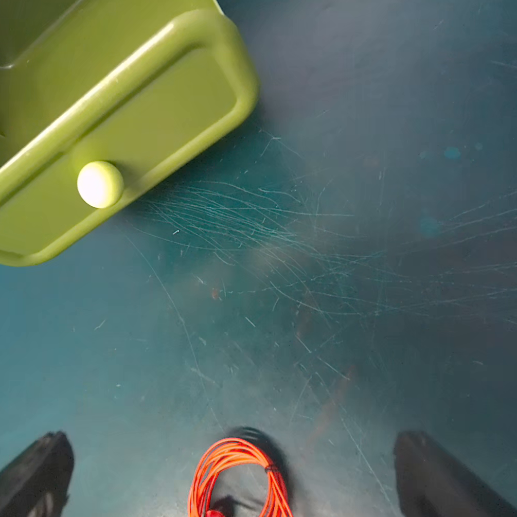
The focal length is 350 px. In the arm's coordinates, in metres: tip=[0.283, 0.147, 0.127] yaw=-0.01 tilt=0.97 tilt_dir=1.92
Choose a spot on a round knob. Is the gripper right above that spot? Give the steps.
Round knob: at (101, 180)
Going straight down, the gripper lands at: (321, 444)
Gap right in the image ≈ -0.081 m
Gap up in the image ≈ 0.120 m
Image right, in the arm's axes = (cos(yaw), sin(yaw)) = (cos(-0.01), sin(-0.01)) = (1.000, -0.010)
Image up, in the arm's axes = (-sin(yaw), cos(yaw)) = (0.010, 1.000)
Move = gap right × image right + gap up × image up = -0.081 × (1.000, -0.010) + 0.120 × (0.010, 1.000) = (-0.080, 0.121) m
Goal = tip + move = (0.283, 0.147) + (-0.080, 0.121) = (0.203, 0.268) m
Distance to move = √((-0.080)² + 0.121²) = 0.145 m
Lined up (within 0.02 m)? 0.145 ≥ 0.02, so no
